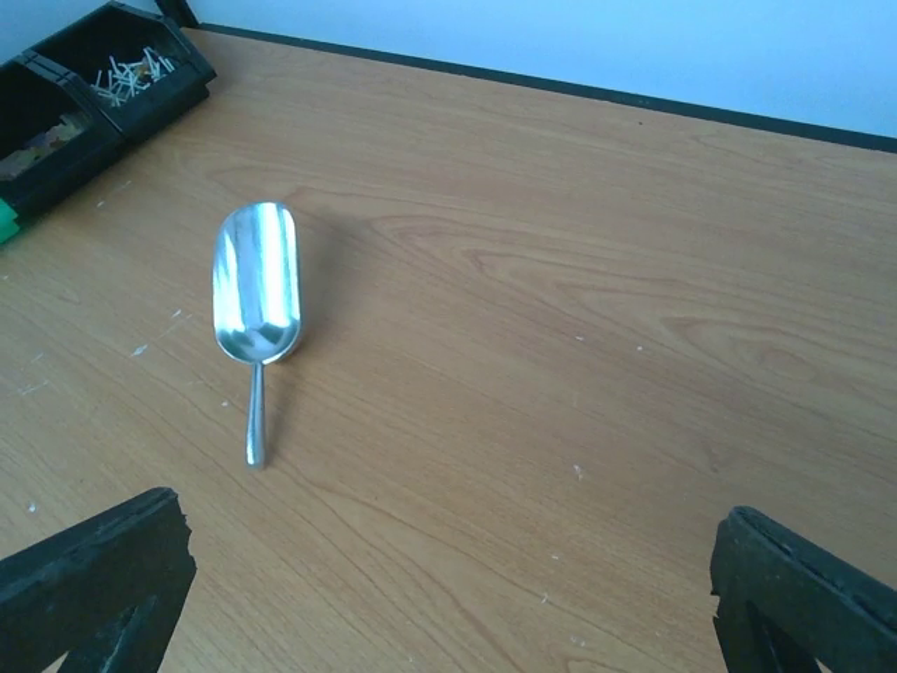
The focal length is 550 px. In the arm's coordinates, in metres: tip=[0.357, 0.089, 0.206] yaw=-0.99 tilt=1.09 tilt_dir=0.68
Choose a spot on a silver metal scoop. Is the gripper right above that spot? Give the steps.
Silver metal scoop: pixel (257, 286)
Spot straight below the gripper: (539, 655)
Offset right in the picture ≈ -0.167 m
Offset up in the picture ≈ 0.211 m
Picture right, in the arm's axes = (cos(yaw), sin(yaw)) = (cos(-0.99), sin(-0.99)) = (0.549, -0.836)
Picture up, in the arm's axes = (-sin(yaw), cos(yaw)) = (0.836, 0.549)
Move = offset right × picture right + offset up × picture up = -0.167 × (0.549, -0.836) + 0.211 × (0.836, 0.549) = (0.085, 0.255) m
Target = tip + move = (0.357, 0.089) + (0.085, 0.255) = (0.442, 0.344) m
Length of the move = √(0.085² + 0.255²) = 0.269 m
Lined up (within 0.02 m)? 0.269 ≥ 0.02, so no
